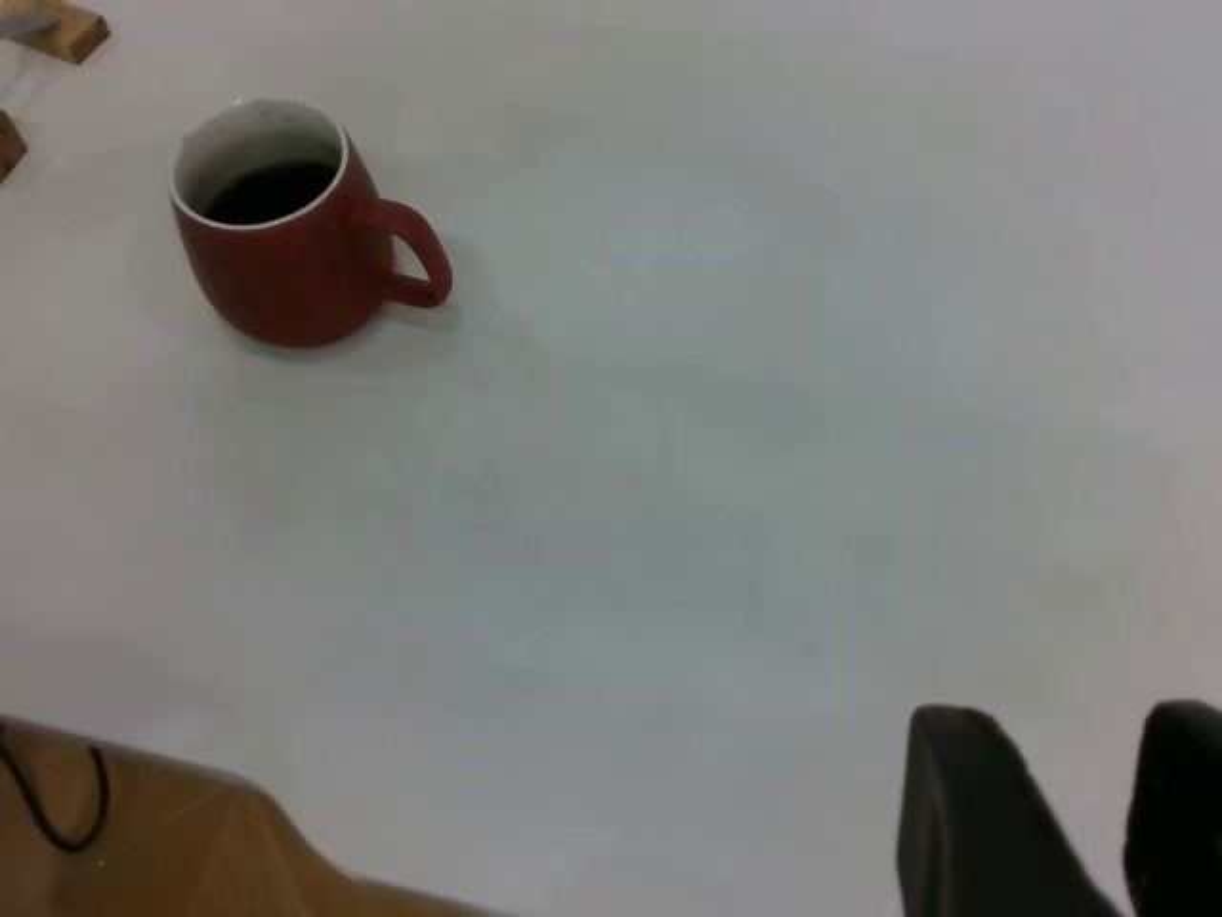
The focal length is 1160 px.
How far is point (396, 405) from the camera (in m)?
0.555
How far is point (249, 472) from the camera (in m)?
0.537
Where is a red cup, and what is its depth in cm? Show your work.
Location: (302, 277)
Endpoints: (262, 99), (345, 335)
Size in the image = √((345 - 262)² + (335 - 99)²) = 250 px
Real size ≈ 11.3 cm
Depth = focal length × real size / size in the image = 1160 × 11.3 / 250 = 52.4 cm
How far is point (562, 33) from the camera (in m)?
0.686
